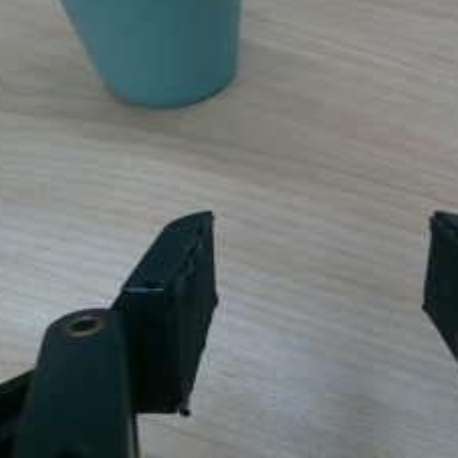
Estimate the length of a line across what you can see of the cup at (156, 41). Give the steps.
Real size ≈ 6.7 cm
Endpoints: (81, 41), (239, 41)
Size in the image = 239 - 81 = 158 px
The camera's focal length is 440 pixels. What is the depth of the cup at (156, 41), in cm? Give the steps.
Distance from the camera = focal length · real size / size in the image = 440 · 6.7 / 158 = 18.7 cm
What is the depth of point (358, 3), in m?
0.26
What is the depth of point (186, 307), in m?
0.08
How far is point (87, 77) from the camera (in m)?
0.22
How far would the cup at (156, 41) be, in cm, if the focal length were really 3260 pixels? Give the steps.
Distance from the camera = focal length · real size / size in the image = 3260 · 6.7 / 158 = 138.2 cm
